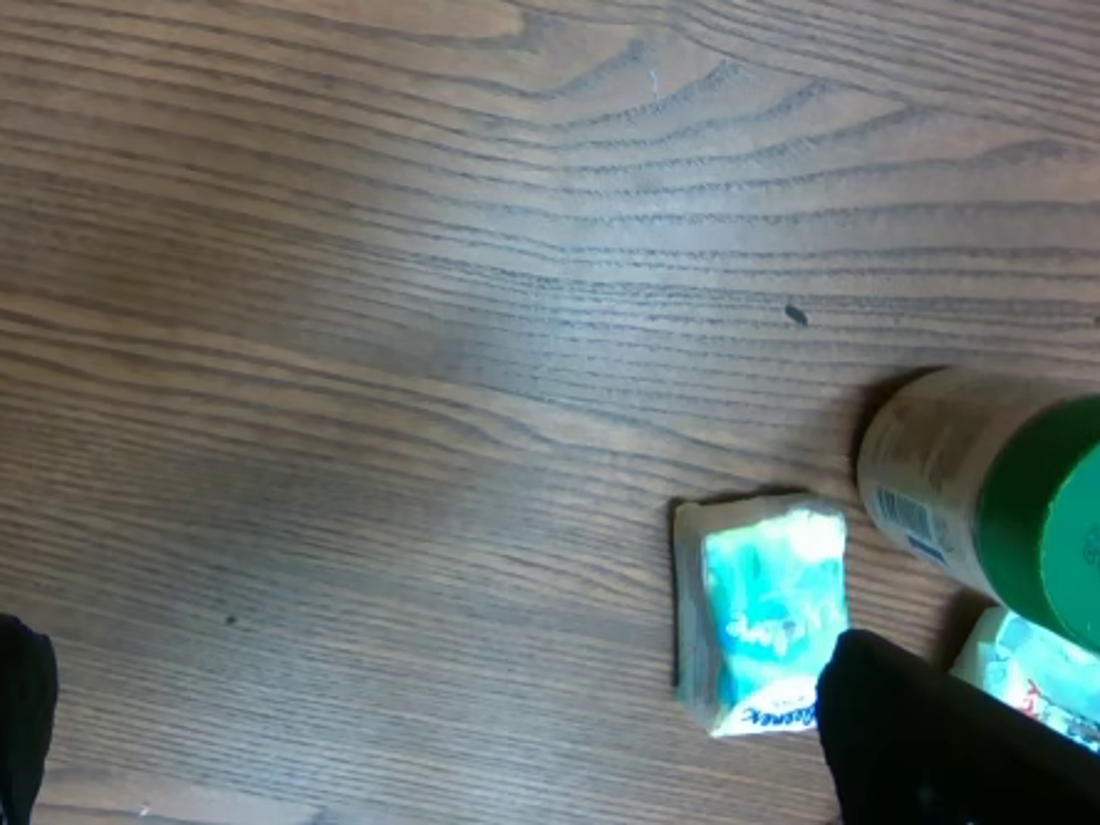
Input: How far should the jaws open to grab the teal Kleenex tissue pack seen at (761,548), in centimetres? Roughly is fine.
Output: 5 centimetres wide.
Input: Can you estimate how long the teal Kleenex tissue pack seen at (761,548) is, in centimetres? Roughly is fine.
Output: close to 7 centimetres
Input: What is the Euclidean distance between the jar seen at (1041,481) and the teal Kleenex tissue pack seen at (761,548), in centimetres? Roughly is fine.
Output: Roughly 8 centimetres in a straight line.
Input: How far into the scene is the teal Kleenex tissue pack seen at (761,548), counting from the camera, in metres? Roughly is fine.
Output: Close to 0.25 metres.
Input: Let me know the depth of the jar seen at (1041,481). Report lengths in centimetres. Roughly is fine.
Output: Around 20 centimetres.
